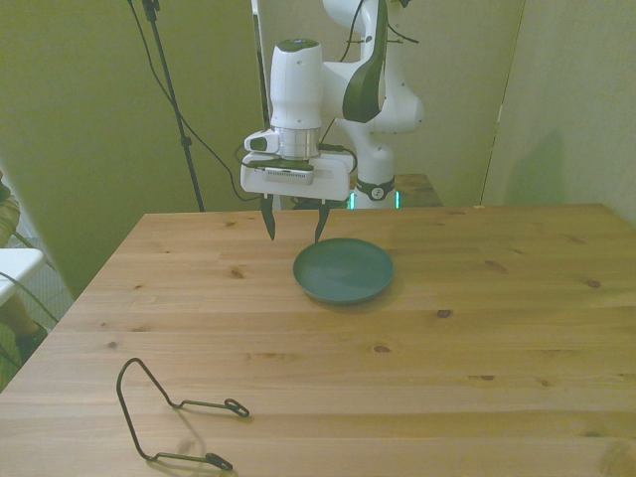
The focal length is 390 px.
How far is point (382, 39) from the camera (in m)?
0.685
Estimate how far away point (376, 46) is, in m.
0.677
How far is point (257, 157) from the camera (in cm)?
67.7
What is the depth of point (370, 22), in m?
0.697
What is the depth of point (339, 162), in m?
0.666
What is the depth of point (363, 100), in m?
0.649
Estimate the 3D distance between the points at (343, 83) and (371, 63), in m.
0.060
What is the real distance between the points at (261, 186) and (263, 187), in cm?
0.4
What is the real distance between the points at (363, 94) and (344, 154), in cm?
10.1
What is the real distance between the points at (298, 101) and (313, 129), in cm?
5.3
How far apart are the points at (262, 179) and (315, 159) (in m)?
0.105
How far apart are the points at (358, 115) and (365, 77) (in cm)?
6.3
